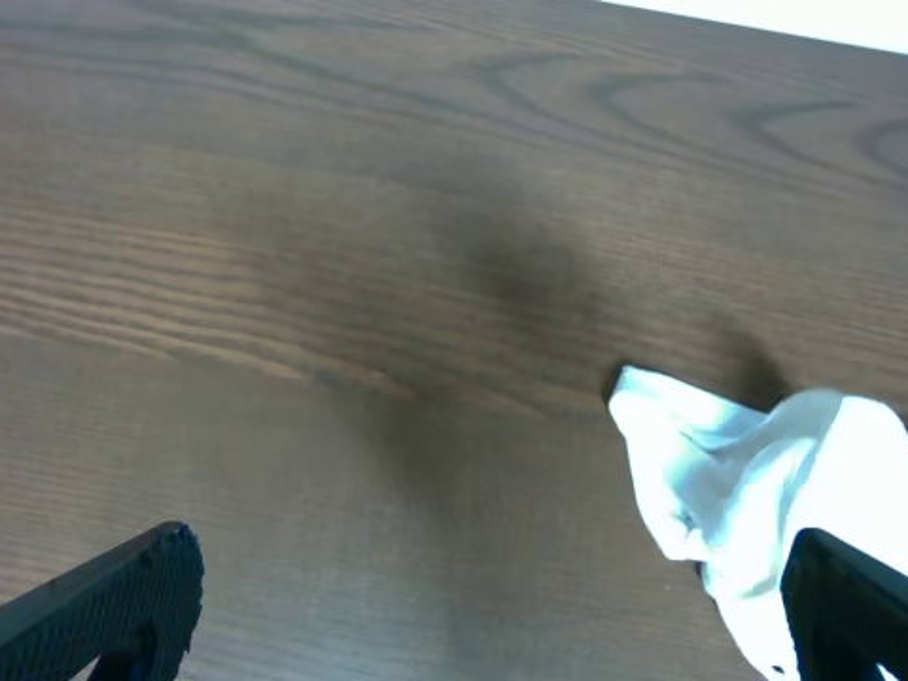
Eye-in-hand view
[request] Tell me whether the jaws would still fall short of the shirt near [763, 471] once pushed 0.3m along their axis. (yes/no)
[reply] No
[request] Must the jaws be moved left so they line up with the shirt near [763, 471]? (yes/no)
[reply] No
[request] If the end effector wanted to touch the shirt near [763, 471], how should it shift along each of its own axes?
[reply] Right by 0.119m, down by 0.093m, forward by 0.140m
